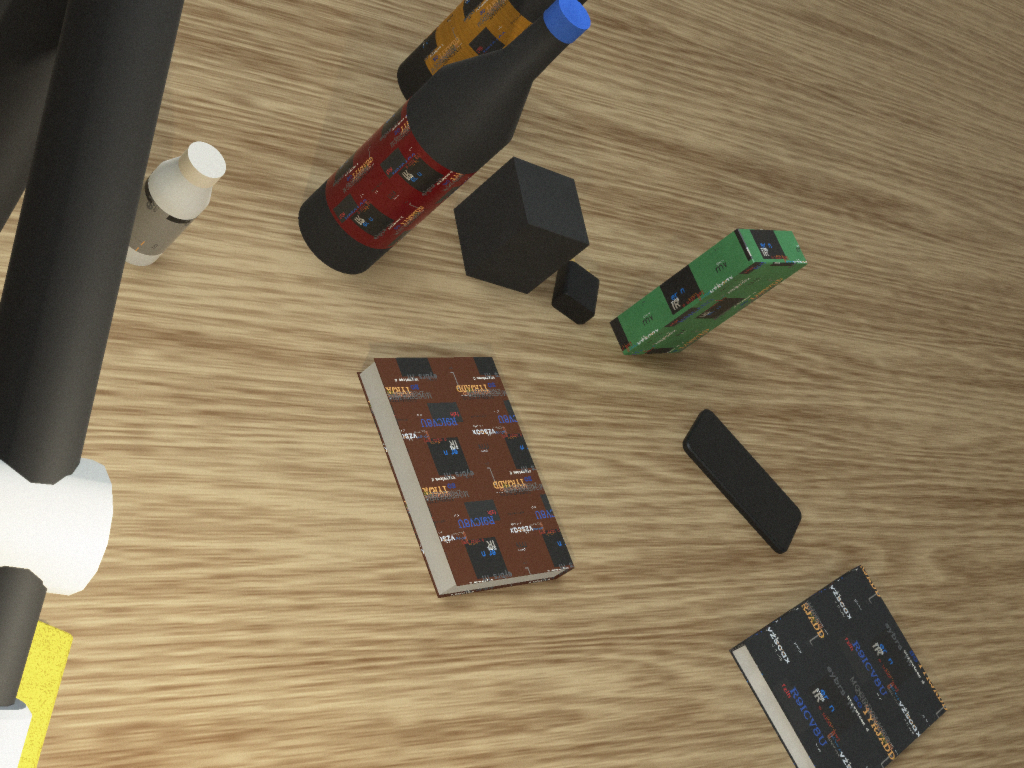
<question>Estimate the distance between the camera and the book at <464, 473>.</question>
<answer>1.23 meters</answer>
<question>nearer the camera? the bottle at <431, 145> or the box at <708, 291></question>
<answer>the bottle</answer>
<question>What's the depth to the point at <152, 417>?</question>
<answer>1.09 meters</answer>
